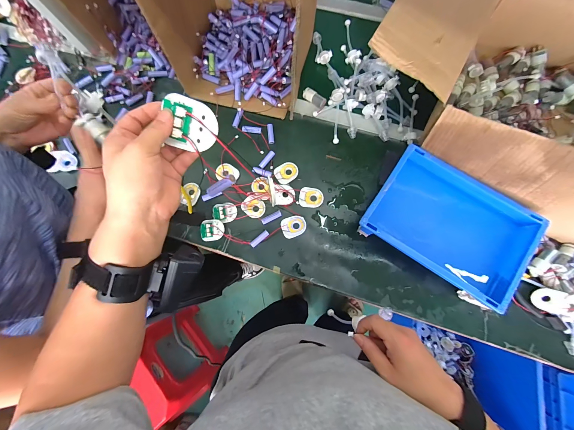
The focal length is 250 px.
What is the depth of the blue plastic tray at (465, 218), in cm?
54.0
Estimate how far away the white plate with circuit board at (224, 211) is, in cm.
60.1
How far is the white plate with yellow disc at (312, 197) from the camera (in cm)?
60.0
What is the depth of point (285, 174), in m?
0.613
